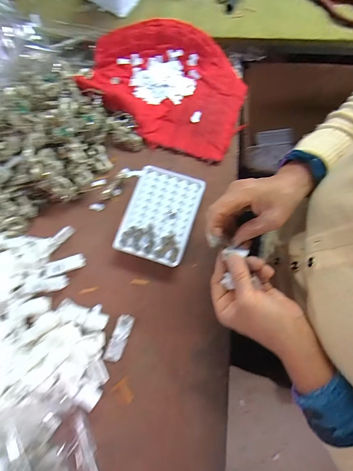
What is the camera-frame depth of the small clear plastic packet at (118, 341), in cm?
38.3
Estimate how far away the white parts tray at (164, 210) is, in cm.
42.1
